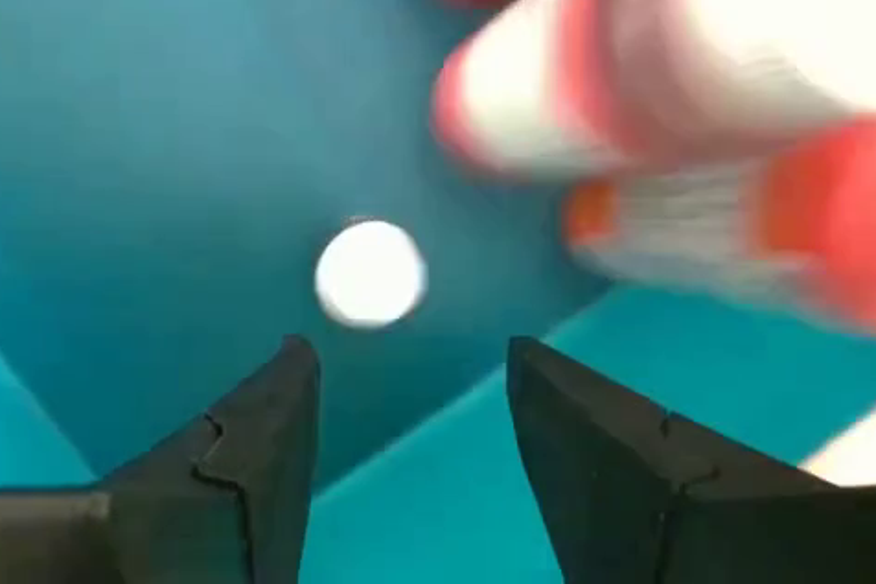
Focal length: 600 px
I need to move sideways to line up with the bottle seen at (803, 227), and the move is 5.4 cm right.
